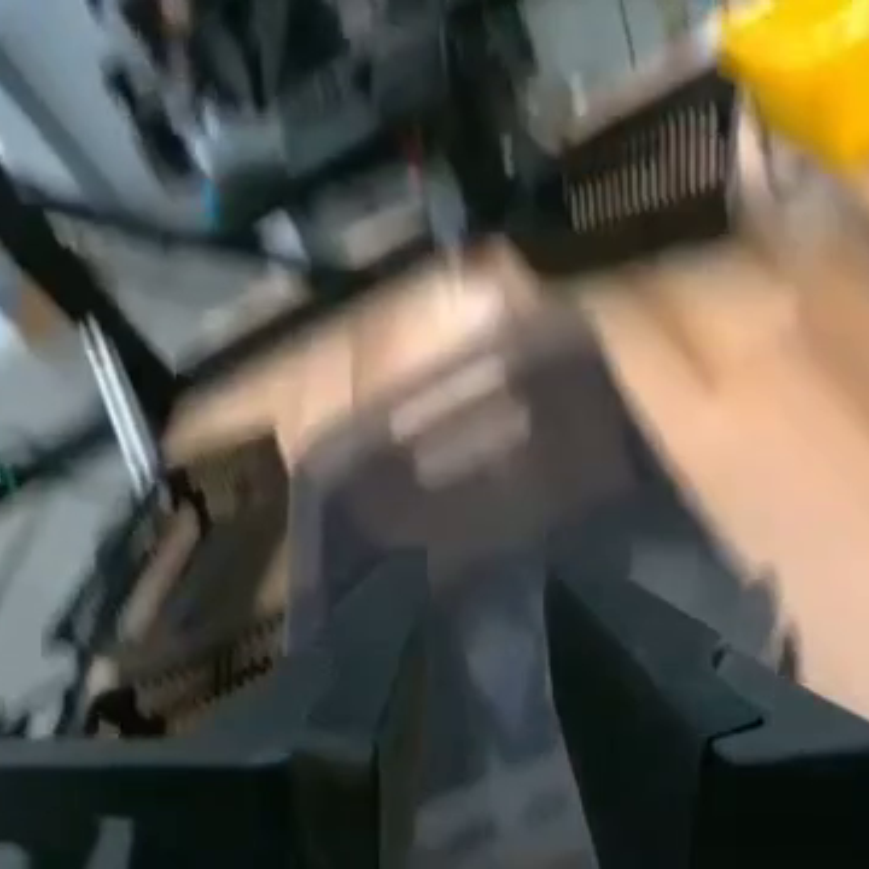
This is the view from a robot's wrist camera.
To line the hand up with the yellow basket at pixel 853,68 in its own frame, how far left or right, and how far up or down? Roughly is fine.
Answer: You'd move 20 centimeters right and 9 centimeters up.
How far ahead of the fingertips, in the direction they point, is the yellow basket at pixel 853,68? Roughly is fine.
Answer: About 31 centimeters along the axis.
